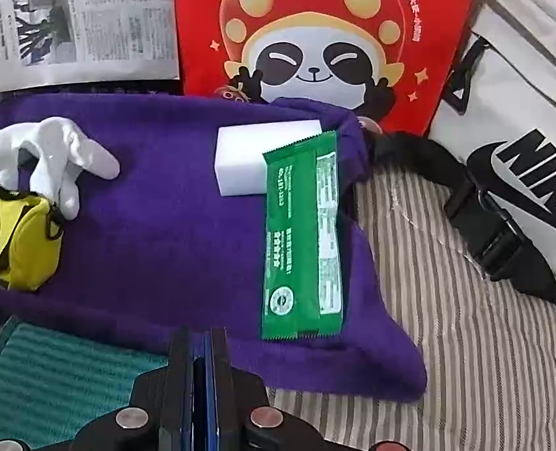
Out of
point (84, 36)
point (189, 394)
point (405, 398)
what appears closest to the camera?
point (189, 394)

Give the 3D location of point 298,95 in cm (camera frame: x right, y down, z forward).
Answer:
(2.0, -10.9, 32.5)

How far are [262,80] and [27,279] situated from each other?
0.779 ft

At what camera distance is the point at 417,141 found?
338 mm

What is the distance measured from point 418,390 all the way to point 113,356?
0.179 meters

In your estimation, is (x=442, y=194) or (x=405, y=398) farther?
(x=442, y=194)

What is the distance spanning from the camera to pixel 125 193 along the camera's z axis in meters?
0.294

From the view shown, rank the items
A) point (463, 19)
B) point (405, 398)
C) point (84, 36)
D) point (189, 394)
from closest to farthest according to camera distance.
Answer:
point (189, 394)
point (405, 398)
point (463, 19)
point (84, 36)

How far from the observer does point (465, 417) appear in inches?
8.48

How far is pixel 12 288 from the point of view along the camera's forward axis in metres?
0.200

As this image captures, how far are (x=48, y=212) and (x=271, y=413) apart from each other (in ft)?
0.734

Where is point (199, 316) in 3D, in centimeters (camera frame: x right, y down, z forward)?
(-4.7, 5.6, 23.8)

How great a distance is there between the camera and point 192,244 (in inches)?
10.66

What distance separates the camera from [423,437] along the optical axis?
20.7 centimetres

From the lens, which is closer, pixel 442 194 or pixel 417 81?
pixel 417 81

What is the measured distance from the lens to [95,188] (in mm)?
294

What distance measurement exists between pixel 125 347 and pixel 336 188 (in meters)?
0.151

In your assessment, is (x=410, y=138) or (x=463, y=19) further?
(x=410, y=138)

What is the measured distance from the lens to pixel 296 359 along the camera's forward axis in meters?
0.198

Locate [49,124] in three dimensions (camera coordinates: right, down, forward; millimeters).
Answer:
(-164, -77, 251)

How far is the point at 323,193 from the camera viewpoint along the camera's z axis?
0.797 feet

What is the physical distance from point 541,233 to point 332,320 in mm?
192

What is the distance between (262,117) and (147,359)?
211 millimetres
